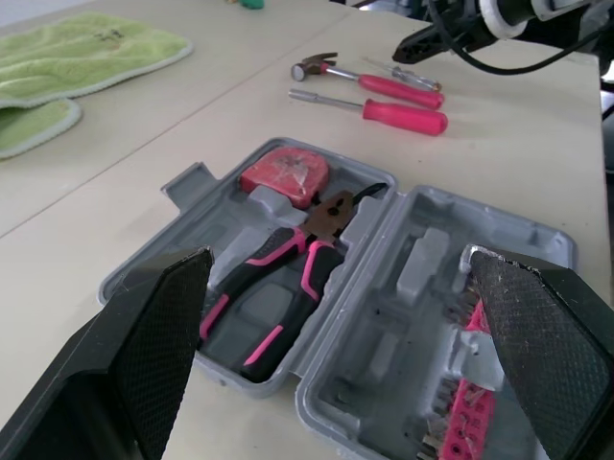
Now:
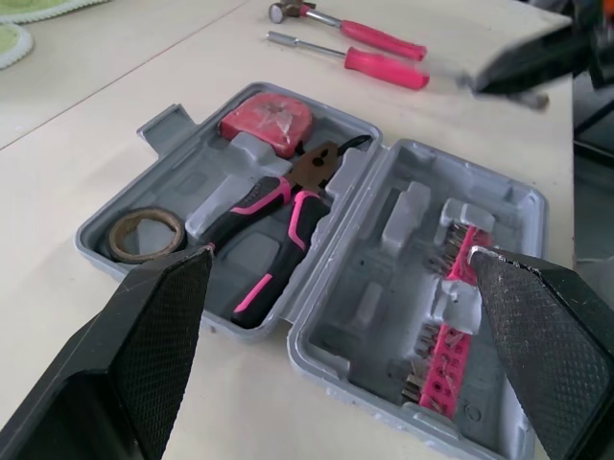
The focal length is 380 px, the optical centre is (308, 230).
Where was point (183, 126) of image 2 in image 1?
[205, 182]
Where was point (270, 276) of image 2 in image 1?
[281, 327]
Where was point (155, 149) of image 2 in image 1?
[177, 204]
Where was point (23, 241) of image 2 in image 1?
[54, 294]
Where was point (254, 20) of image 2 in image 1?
[278, 80]
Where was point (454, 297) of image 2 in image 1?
[474, 349]
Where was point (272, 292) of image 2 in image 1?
[283, 344]
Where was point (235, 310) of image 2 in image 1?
[245, 363]
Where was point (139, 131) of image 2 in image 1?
[163, 189]
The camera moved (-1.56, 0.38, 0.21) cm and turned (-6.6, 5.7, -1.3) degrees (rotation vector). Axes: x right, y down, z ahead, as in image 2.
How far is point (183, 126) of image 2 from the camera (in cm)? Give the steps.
Same point in image 1: (205, 182)
Lens distortion: small
Without the rotation = (205, 182) rotated by (6.6, -5.7, 1.3) degrees = (162, 131)
Disparity in x = 162 - 183 = -21 px
Pixels from centre = 162 - 308 = -146 px
Depth = (focal length * move right - pixels from centre * move ahead) / disparity = (380 * (-1.56) - (-146) * 0.21) / (-21) = (-592.8 - (-30.66)) / (-21) = -562.14 / (-21) = 26.8 cm
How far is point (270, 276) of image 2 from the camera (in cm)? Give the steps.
Same point in image 1: (281, 327)
Lens distortion: small
Without the rotation = (281, 327) rotated by (6.6, -5.7, 1.3) degrees = (242, 281)
Disparity in x = 242 - 270 = -28 px
Pixels from centre = 242 - 308 = -66 px
Depth = (focal length * move right - pixels from centre * move ahead) / disparity = (380 * (-1.56) - (-66) * 0.21) / (-28) = (-592.8 - (-13.86)) / (-28) = -578.94 / (-28) = 20.7 cm
